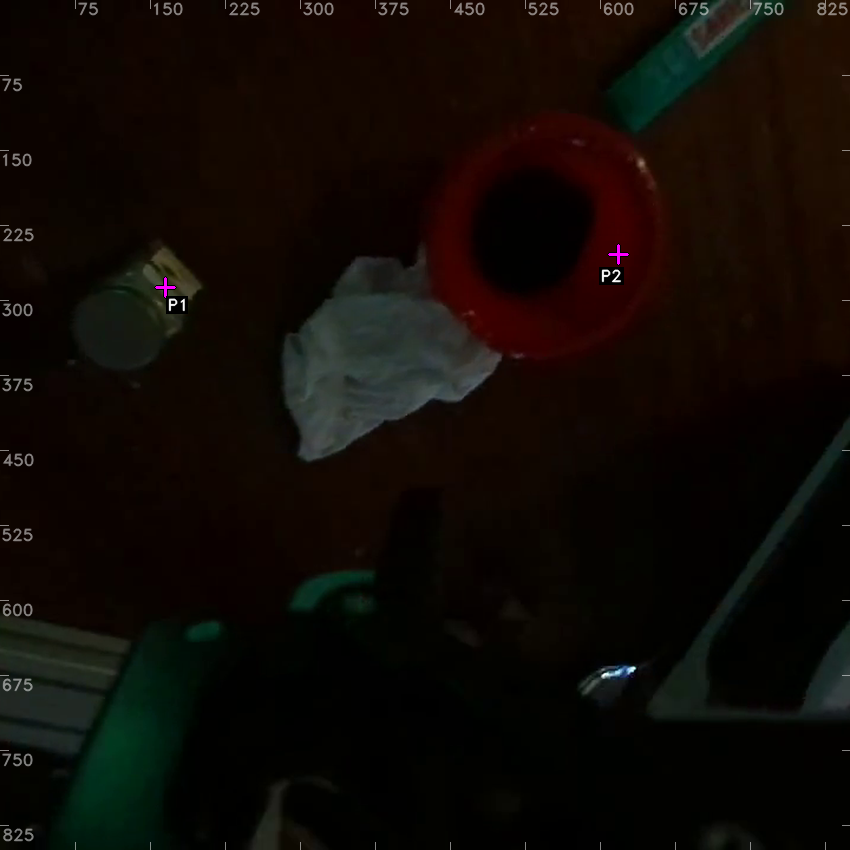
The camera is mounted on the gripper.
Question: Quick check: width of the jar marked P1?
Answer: 4.5 cm.

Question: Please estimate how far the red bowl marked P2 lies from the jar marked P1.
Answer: 27.0 cm.

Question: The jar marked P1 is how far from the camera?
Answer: 47.5 cm.

